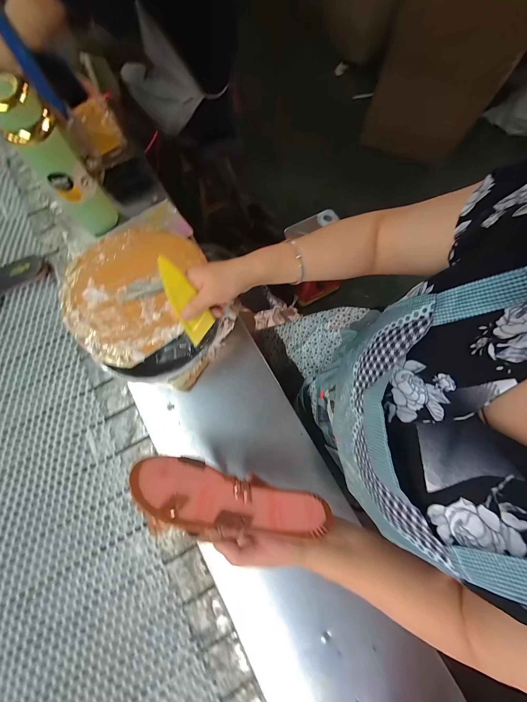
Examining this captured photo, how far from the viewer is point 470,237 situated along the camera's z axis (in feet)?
0.724

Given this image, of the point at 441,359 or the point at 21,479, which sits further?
the point at 21,479

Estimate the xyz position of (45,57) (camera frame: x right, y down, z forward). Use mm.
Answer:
(-424, -573, 505)

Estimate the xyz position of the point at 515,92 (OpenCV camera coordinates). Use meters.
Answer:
(1.581, -1.626, 1.628)

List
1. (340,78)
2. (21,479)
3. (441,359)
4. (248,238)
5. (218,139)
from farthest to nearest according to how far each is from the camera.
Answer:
(340,78) > (248,238) > (218,139) > (21,479) > (441,359)

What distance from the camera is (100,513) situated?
17.55 inches

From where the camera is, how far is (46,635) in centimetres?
40.6

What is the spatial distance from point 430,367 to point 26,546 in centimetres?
66.7

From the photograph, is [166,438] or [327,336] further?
[327,336]

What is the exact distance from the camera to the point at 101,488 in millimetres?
458

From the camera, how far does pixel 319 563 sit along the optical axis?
29.4 cm

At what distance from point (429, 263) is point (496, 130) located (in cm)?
245.6

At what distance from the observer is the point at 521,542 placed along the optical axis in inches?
6.53

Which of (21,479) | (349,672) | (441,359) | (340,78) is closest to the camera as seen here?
(441,359)

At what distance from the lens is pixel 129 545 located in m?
0.438

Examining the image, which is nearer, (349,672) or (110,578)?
(349,672)

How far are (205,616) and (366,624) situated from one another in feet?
0.822

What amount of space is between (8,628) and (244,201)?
5.399 feet

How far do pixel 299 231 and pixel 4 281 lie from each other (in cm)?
96.3

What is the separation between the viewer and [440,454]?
0.210 meters

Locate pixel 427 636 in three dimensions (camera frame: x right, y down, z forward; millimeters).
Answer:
(183, 319, 289)

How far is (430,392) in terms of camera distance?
21.9 cm

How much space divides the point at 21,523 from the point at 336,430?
1.824 feet
